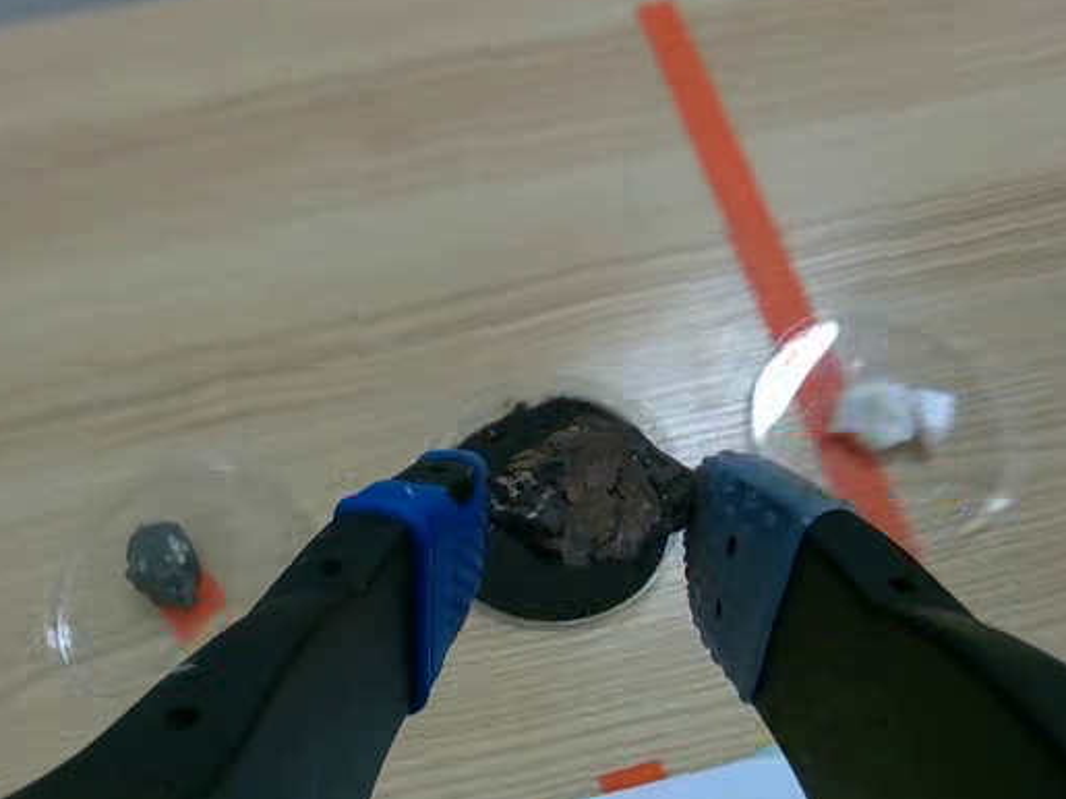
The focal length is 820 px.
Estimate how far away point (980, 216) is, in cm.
33.4
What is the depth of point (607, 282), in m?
0.326
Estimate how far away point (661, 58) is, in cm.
37.3
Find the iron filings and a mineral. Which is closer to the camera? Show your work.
Iron filings: pixel (543, 586), depth ≈ 27.4 cm
Mineral: pixel (584, 489), depth ≈ 14.2 cm
Depths: 14.2 < 27.4
Closer to the camera: mineral
